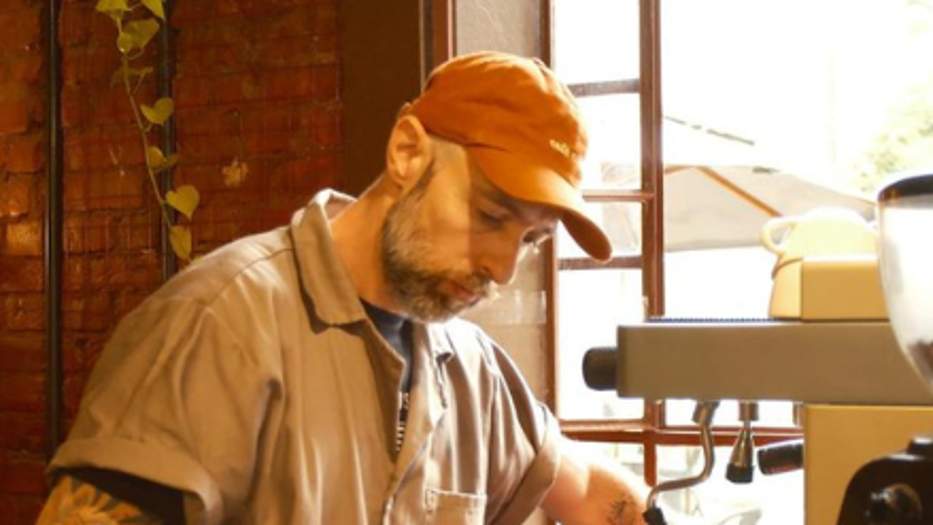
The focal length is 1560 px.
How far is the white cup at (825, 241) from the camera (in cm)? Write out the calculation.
Endpoints: (760, 242), (876, 229)
Physical span ≈ 13.1 cm
Span in the image = √((876 - 760)² + (242 - 229)²) = 117 px
Depth = focal length · physical span / span in the image = 1560 · 13.1 / 117 = 174.7 cm
